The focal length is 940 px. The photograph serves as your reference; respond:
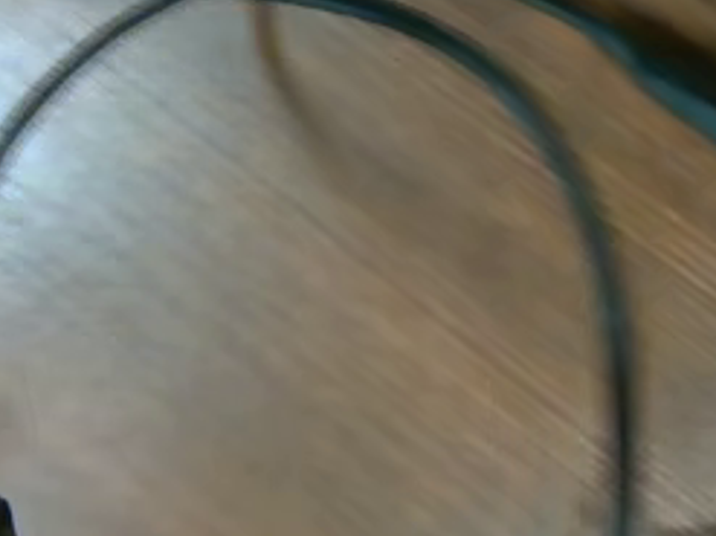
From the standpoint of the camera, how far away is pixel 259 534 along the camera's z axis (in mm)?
261

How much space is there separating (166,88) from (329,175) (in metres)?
0.048

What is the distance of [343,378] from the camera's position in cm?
23.6

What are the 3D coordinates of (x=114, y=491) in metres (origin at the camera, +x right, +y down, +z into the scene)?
(-0.067, 0.062, 0.279)

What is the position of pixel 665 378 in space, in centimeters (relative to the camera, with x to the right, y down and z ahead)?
(6.7, 2.4, 19.9)

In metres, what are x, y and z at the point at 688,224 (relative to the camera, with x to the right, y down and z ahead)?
(0.069, -0.009, 0.188)

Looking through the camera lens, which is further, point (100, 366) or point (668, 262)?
point (100, 366)

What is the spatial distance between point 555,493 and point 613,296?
5.1 cm

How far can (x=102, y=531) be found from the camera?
11.24 inches

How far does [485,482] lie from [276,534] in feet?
0.208

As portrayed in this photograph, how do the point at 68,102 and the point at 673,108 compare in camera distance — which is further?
the point at 68,102

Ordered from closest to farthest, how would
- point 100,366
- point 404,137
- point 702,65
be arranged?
point 702,65 → point 404,137 → point 100,366

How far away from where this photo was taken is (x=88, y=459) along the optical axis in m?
0.280

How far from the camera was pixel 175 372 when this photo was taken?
25.9cm

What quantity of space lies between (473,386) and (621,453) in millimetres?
37

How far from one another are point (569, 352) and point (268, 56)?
0.319 feet

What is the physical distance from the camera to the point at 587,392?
208mm

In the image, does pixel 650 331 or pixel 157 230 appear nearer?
pixel 650 331

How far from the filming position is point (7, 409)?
0.949 feet

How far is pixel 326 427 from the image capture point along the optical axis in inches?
9.53

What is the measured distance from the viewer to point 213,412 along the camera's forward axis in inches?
10.09

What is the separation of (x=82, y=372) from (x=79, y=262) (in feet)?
0.104

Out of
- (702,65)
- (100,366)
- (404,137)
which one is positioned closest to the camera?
(702,65)
